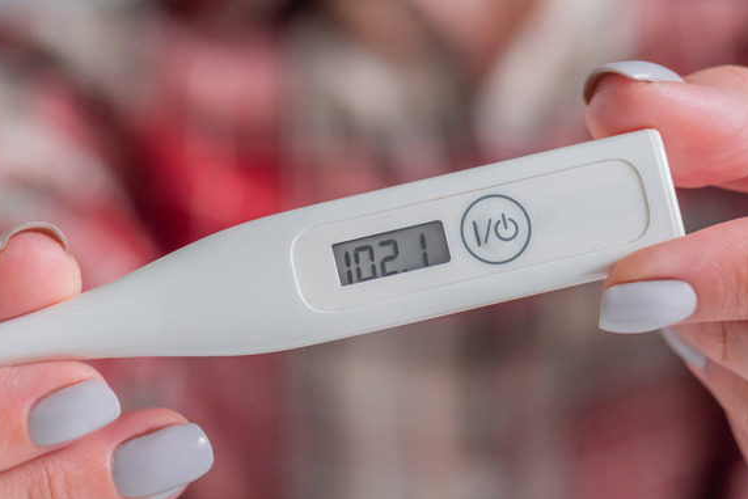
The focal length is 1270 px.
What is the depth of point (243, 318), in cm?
17.3
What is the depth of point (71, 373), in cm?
17.1
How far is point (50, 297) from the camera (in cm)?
17.4
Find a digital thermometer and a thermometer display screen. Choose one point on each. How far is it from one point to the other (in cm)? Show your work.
Digital thermometer: at (336, 267), depth ≈ 17.4 cm
Thermometer display screen: at (391, 253), depth ≈ 17.4 cm
Offset across the image ≈ 0.8 cm
Depth offset = 17.4 - 17.4 = 0.0 cm
Total distance = √(offset across the image² + depth offset²) = √(0.8² + 0.0²) = 0.8 cm
